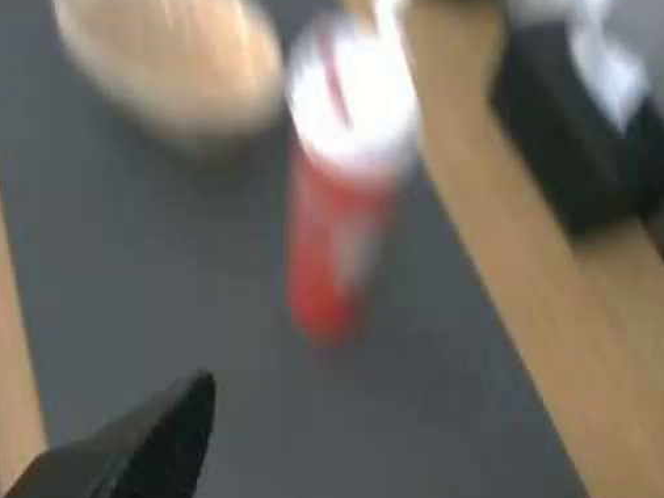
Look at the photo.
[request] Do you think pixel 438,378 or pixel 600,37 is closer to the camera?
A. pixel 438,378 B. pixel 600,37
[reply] A
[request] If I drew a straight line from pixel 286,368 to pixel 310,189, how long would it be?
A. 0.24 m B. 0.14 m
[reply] B
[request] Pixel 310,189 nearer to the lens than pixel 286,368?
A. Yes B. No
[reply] A
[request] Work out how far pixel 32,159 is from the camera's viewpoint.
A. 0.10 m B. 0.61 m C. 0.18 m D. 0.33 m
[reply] B
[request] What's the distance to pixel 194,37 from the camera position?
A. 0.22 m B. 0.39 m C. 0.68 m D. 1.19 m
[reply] C
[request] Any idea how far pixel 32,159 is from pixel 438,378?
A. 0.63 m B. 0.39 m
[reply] B
